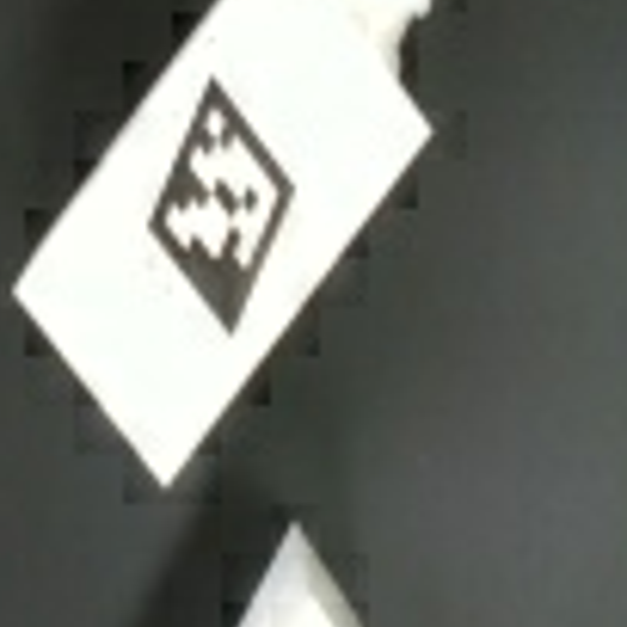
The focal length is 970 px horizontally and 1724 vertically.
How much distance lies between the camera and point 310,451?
0.727 feet

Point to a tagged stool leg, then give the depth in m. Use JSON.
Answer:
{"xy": [224, 212], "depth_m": 0.178}

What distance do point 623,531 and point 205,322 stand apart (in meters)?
0.111

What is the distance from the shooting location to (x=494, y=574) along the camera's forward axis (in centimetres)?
23.1

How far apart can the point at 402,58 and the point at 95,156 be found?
0.224 ft

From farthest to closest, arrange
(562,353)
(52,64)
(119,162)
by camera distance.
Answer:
(562,353)
(52,64)
(119,162)

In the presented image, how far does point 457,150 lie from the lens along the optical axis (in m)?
0.220

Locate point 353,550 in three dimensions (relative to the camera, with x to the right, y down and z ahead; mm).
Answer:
(9, 31, 225)

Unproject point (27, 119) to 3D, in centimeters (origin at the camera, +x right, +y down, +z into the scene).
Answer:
(-6.2, -2.4, 20.5)

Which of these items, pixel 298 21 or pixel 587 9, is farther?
pixel 587 9

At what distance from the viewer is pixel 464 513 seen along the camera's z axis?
22.8cm

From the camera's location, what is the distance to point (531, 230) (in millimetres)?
224

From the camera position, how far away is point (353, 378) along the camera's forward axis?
0.222m

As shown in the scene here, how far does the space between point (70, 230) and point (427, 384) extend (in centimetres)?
8.8

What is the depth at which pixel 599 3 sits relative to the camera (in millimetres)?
221

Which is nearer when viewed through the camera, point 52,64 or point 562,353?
point 52,64

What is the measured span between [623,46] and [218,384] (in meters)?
0.104

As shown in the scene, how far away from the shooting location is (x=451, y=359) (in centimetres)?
22.4
